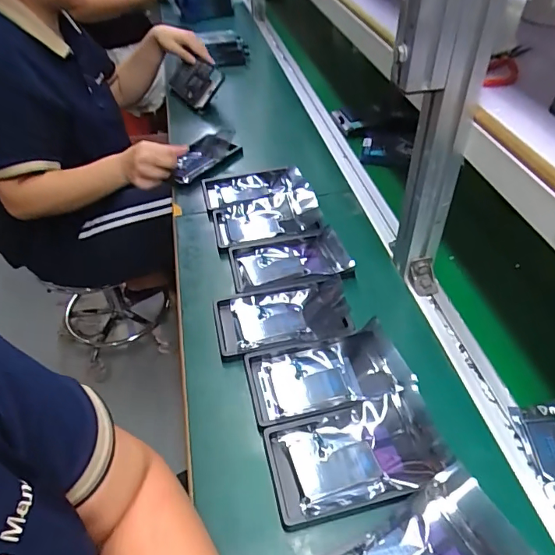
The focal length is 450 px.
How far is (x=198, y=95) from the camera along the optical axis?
40.20 inches

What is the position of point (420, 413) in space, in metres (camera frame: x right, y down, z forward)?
(0.139, 0.132, 0.438)

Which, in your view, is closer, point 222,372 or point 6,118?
point 222,372

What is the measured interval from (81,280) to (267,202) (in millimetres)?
578

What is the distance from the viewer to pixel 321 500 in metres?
0.403

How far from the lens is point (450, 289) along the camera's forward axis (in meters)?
0.681

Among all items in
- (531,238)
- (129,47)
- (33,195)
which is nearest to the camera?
(531,238)

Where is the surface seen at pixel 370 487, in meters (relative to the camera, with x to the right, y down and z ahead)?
(0.085, 0.191, 0.410)

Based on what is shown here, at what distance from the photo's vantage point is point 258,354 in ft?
1.689

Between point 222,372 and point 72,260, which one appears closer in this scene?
point 222,372

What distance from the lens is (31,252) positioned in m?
1.017

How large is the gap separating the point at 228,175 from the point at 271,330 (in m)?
0.366

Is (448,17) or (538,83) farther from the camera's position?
(538,83)

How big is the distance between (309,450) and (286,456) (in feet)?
0.077

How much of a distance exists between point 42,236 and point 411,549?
3.035 ft

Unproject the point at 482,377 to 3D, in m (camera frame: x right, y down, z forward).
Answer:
(0.228, 0.112, 0.501)

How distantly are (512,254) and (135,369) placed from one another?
1.171 metres

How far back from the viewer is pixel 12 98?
719 mm

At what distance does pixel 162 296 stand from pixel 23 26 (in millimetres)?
836

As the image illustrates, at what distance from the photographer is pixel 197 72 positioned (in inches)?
38.52

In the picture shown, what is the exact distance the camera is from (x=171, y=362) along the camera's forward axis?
141.0 cm

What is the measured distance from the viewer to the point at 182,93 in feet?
3.404

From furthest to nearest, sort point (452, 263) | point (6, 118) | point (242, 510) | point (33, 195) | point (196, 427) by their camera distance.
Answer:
1. point (33, 195)
2. point (6, 118)
3. point (452, 263)
4. point (196, 427)
5. point (242, 510)
